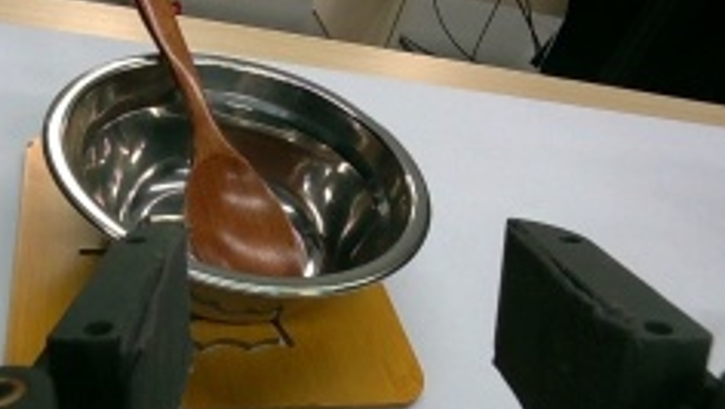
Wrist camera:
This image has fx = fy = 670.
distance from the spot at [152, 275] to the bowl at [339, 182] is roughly 195 mm
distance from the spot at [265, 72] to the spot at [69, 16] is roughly 207 mm
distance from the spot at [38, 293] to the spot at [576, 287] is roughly 185 mm
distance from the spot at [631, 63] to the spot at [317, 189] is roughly 1517 mm
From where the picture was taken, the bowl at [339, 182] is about 276 mm away.
